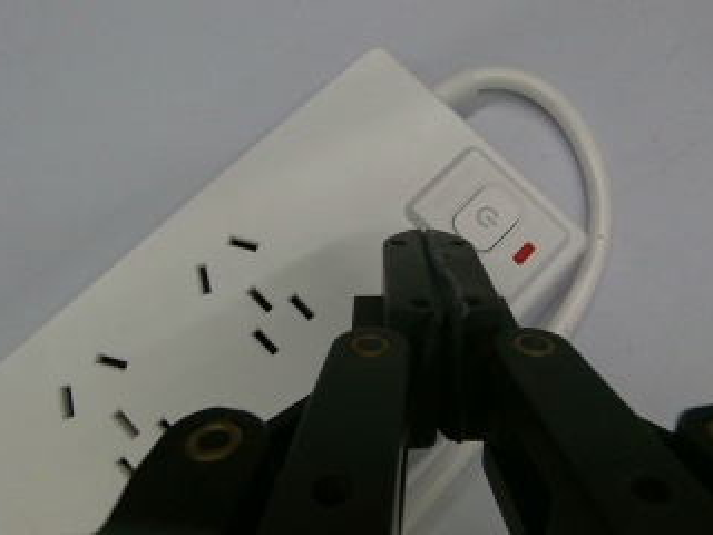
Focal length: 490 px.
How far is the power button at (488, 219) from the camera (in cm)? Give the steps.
Real size ~ 1.3 cm
Opposite edges: (470, 200), (504, 235)
Size in pixels = sqrt((504 - 470)**2 + (235 - 200)**2) = 49 px
Depth = focal length * real size / size in pixels = 490 * 1.3 / 49 = 13.0 cm
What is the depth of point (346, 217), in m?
0.132
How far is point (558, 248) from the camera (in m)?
0.131
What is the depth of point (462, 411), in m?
0.079
